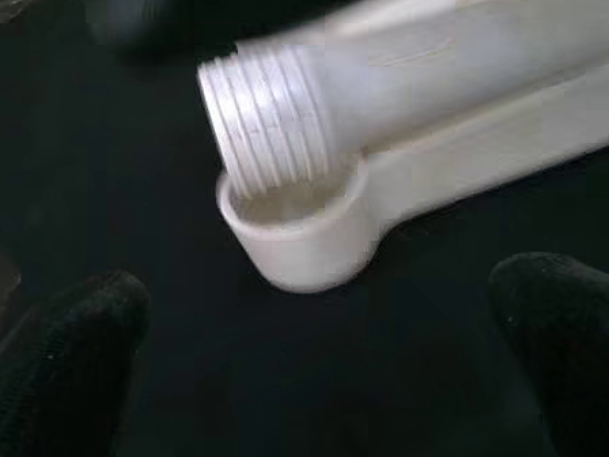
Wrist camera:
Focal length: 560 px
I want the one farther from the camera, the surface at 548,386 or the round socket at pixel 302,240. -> the round socket at pixel 302,240
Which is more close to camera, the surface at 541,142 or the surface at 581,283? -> the surface at 581,283
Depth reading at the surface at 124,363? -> approx. 9.0 centimetres
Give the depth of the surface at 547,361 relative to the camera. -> approx. 8.6 centimetres
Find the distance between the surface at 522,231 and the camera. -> approx. 21.2 centimetres
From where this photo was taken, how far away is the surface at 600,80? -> approx. 21.0 centimetres
